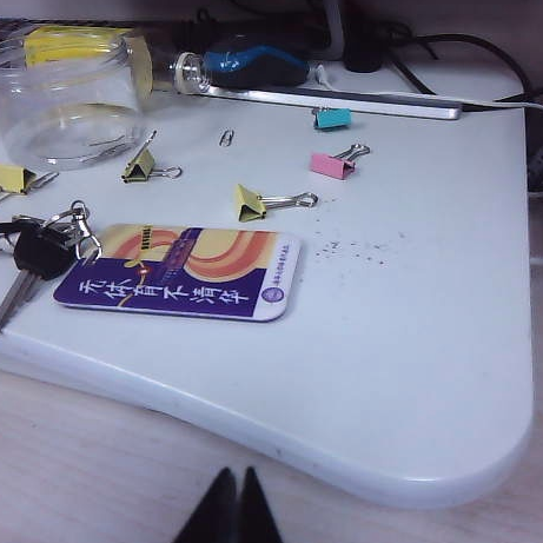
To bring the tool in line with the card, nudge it left.
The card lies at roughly 25.3 centimeters from the camera.
